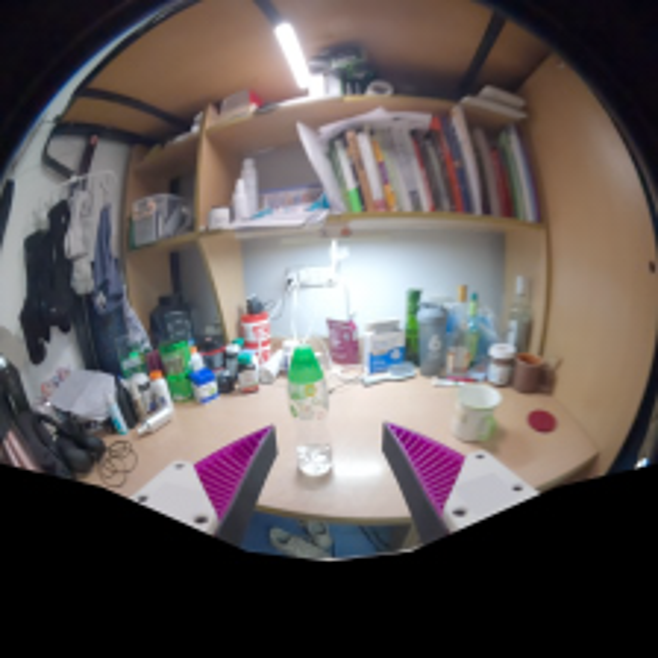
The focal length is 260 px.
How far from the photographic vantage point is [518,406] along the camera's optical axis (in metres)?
0.497

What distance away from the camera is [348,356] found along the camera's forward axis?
845mm

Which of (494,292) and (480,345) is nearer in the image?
(480,345)

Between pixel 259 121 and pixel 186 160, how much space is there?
1.225 ft

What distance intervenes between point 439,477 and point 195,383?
0.669m

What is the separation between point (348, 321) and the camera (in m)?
0.799

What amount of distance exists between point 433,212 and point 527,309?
1.408ft

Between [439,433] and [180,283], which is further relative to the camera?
[180,283]

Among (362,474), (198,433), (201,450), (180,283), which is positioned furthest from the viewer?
(180,283)

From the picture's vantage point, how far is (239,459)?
0.365 feet

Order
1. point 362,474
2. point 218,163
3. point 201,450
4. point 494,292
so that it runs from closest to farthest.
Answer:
point 362,474, point 201,450, point 218,163, point 494,292

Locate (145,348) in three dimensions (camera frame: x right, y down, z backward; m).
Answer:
(-0.619, 0.068, -0.700)

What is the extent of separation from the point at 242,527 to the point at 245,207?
2.329 feet

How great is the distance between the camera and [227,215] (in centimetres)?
60.3

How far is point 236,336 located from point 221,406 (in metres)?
0.306

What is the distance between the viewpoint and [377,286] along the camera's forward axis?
968 mm

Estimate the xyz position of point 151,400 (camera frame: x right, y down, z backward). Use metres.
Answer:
(-0.487, 0.200, -0.556)

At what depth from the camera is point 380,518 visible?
28.9 cm

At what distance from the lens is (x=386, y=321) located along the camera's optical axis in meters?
0.766

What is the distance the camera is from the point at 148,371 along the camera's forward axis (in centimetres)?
62.4

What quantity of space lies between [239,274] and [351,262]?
419 mm

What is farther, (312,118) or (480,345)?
(480,345)

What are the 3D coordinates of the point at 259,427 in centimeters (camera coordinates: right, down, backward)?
(-15.7, 22.6, -54.0)
